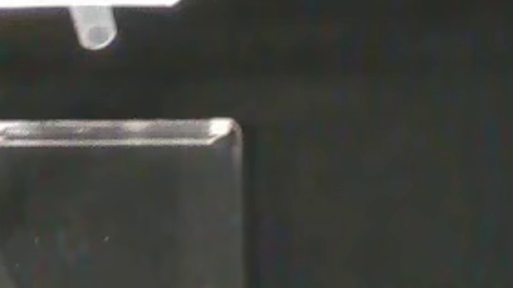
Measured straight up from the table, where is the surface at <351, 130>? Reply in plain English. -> It's 0 millimeters up.
